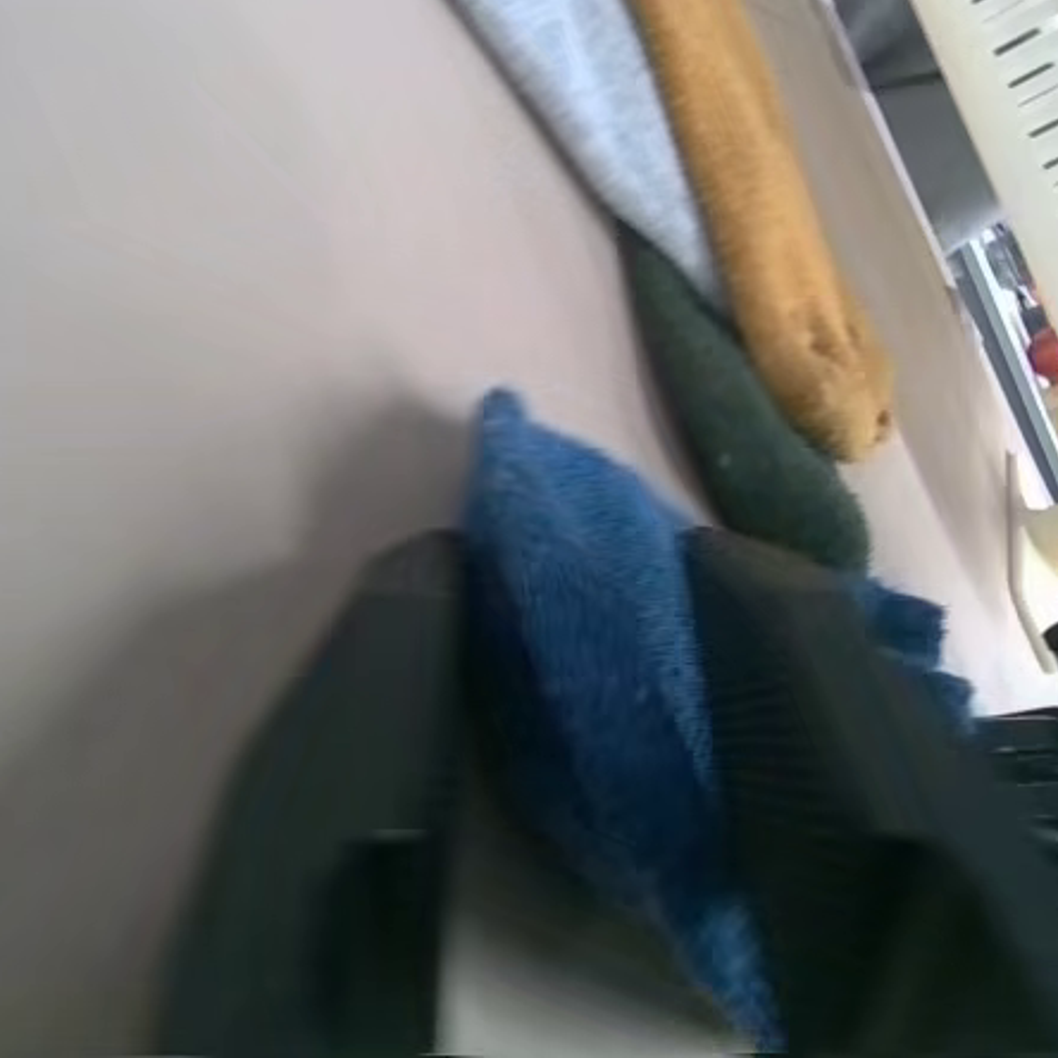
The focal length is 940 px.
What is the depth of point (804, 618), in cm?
7.4
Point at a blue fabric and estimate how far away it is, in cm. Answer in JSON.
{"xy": [582, 604], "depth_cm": 8.5}
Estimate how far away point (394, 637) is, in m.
0.07
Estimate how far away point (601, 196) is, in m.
0.18
